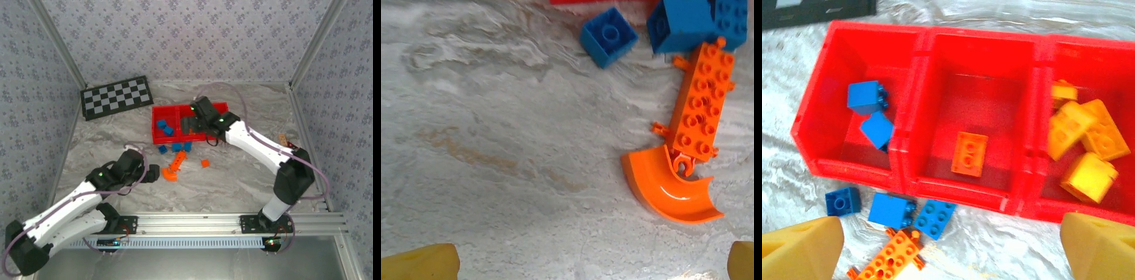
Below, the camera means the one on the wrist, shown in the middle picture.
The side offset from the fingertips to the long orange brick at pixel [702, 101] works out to 8.5 centimetres to the right.
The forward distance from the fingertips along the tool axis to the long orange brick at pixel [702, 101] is 13.8 centimetres.
